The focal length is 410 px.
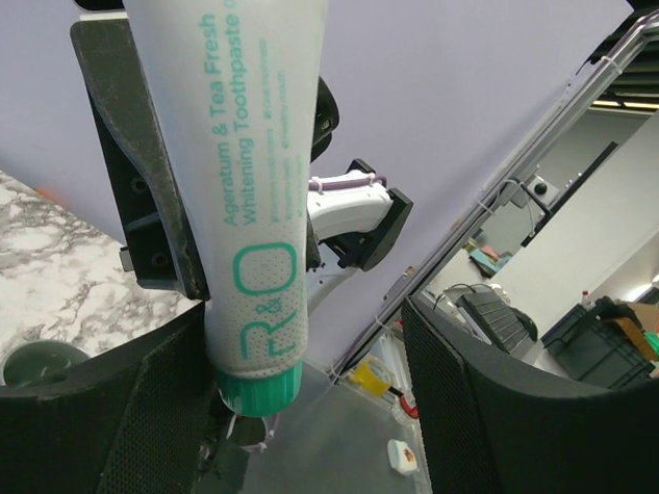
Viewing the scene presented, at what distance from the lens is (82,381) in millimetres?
73

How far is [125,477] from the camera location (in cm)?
7.6

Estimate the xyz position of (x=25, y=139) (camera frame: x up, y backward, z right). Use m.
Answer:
(0.212, -0.803, -0.600)

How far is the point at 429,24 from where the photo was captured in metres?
0.726

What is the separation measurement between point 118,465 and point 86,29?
14.7 cm

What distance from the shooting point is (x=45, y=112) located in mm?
785

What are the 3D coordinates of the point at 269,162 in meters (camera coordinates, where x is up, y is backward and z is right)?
(0.017, -0.083, -0.012)

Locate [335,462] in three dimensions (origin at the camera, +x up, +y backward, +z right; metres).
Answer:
(-0.395, -0.739, 0.012)

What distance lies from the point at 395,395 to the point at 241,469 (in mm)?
575

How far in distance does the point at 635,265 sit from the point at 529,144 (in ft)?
8.021

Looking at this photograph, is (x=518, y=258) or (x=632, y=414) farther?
(x=518, y=258)

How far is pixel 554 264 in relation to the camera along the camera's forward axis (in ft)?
9.787

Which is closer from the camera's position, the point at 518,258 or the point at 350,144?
the point at 350,144

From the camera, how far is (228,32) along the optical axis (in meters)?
0.072

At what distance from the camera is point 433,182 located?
82.9cm

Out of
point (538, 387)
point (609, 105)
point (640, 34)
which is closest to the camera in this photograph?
point (538, 387)

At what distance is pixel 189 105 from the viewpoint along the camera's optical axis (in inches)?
3.06

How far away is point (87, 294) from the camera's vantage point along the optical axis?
0.681 metres

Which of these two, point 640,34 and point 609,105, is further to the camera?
point 609,105

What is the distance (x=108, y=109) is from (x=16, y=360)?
0.399 meters

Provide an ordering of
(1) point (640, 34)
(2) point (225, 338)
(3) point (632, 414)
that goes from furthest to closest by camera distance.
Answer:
(1) point (640, 34), (2) point (225, 338), (3) point (632, 414)

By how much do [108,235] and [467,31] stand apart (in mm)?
815

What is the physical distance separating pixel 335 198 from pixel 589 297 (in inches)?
111.69
